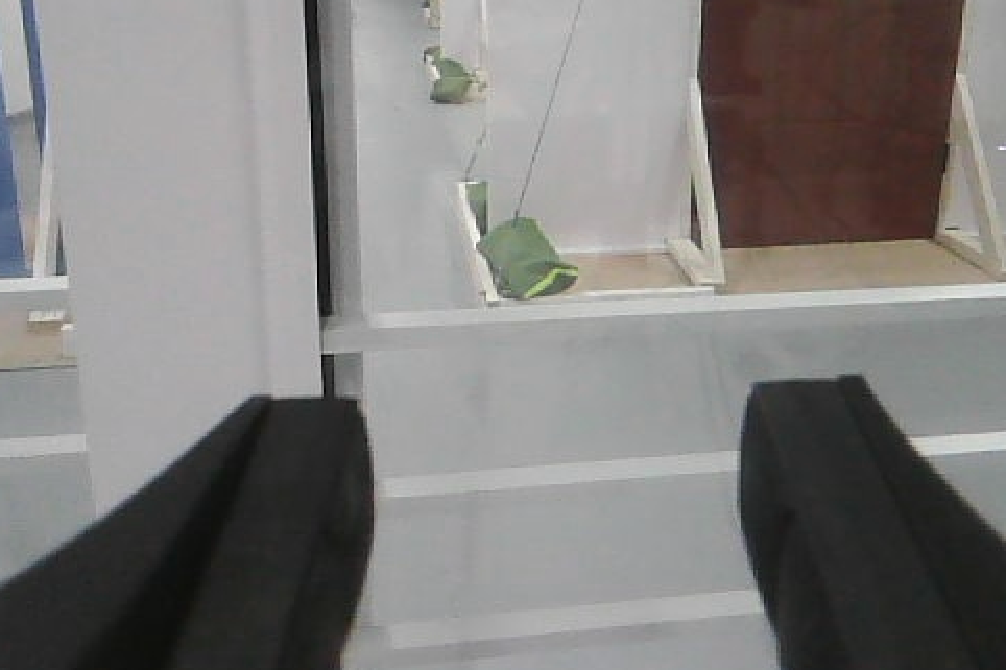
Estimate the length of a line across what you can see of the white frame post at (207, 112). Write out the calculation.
Physical size ~ 8.3 cm
Edge pixels: (51, 123), (307, 106)
Apparent size = sqrt((307 - 51)**2 + (123 - 106)**2) = 257 px
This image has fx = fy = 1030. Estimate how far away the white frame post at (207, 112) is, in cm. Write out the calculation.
Depth = focal length * physical size / apparent size = 1030 * 8.3 / 257 = 33.3 cm
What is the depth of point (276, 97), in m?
0.34
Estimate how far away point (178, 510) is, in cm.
9.2
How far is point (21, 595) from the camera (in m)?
0.08
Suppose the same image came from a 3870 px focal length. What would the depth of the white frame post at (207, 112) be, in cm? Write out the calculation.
Depth = focal length * physical size / apparent size = 3870 * 8.3 / 257 = 125.0 cm
